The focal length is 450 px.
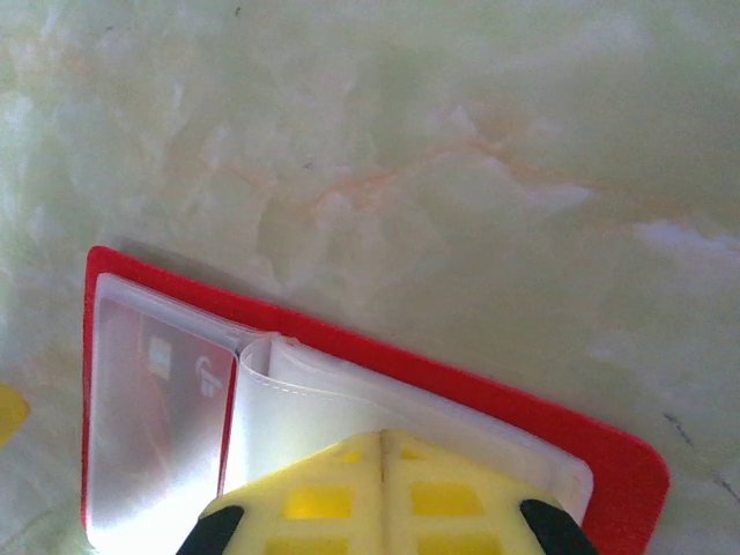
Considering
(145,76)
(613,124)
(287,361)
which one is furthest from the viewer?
(145,76)

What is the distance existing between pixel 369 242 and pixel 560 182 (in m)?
0.041

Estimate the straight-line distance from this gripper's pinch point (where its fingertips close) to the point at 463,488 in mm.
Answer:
25

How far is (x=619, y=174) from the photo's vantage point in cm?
7.7

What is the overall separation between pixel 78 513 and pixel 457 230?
0.183 metres

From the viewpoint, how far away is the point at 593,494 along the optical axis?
0.268 ft

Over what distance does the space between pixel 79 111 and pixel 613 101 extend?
15.4 cm

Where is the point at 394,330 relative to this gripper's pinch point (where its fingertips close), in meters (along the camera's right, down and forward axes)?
(0.003, -0.025, 0.007)

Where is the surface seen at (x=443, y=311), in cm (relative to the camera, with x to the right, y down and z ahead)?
(1.5, 0.7, 9.4)

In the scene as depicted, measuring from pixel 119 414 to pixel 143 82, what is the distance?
0.098 metres

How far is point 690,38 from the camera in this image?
0.070m

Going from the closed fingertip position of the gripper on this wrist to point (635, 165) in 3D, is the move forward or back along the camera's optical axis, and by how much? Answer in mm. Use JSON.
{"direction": "back", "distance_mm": 17}

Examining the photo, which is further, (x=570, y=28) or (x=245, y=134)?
(x=245, y=134)

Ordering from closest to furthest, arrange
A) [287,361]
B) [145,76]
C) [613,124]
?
[613,124]
[287,361]
[145,76]

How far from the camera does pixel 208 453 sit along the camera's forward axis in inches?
4.66

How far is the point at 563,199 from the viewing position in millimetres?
81

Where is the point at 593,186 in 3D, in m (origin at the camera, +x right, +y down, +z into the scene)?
(0.039, -0.016, 0.079)

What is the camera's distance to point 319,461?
7.7 cm

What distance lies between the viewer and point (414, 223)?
9.5cm

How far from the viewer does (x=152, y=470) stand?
5.13 inches

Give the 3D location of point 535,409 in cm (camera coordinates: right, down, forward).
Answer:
(3.1, 2.5, 8.5)

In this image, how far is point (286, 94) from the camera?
106mm

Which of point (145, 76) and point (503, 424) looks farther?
point (145, 76)

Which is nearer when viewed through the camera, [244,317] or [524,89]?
[524,89]

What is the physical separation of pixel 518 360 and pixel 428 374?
0.061ft

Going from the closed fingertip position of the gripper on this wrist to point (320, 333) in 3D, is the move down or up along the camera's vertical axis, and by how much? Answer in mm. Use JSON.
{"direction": "up", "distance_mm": 24}

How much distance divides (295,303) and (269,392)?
2.2cm
